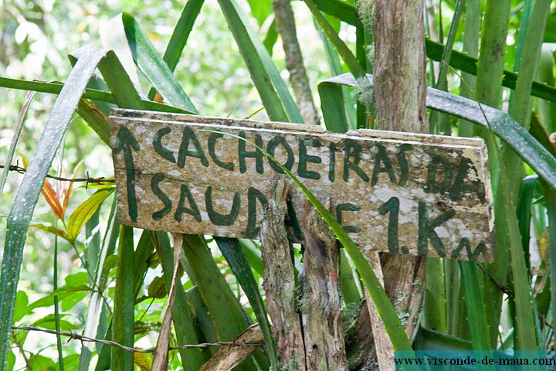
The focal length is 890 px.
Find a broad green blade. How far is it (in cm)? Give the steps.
Position in the image: (472, 68)
Endpoints: (425, 43), (554, 96)
Span in pixels = √((554 − 425)² + (96 − 43)²) = 139 px
Real span ≈ 32.3 cm
Depth = focal length × real span ÷ span in pixels = 890 × 32.3 ÷ 139 = 206.8 cm
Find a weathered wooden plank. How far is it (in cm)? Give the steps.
Position in the image: (327, 162)
Endpoints: (113, 159), (490, 202)
Span in pixels = √((490 − 113)² + (202 − 159)²) = 379 px
Real span ≈ 76.3 cm
Depth = focal length × real span ÷ span in pixels = 890 × 76.3 ÷ 379 = 179.2 cm
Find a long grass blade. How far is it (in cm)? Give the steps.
Position in the image: (357, 260)
Endpoints: (228, 133), (411, 352)
Span in pixels = √((411 − 228)² + (352 − 133)²) = 285 px
Real span ≈ 50.1 cm
Depth = focal length × real span ÷ span in pixels = 890 × 50.1 ÷ 285 = 156.5 cm
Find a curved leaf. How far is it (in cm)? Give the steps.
Position in the image: (147, 59)
Endpoints: (113, 18), (195, 113)
Span in pixels = √((195 − 113)² + (113 − 18)²) = 125 px
Real span ≈ 28.7 cm
Depth = focal length × real span ÷ span in pixels = 890 × 28.7 ÷ 125 = 204.3 cm
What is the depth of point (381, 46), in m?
1.85
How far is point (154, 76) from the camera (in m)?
2.04
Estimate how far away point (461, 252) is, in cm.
176.4
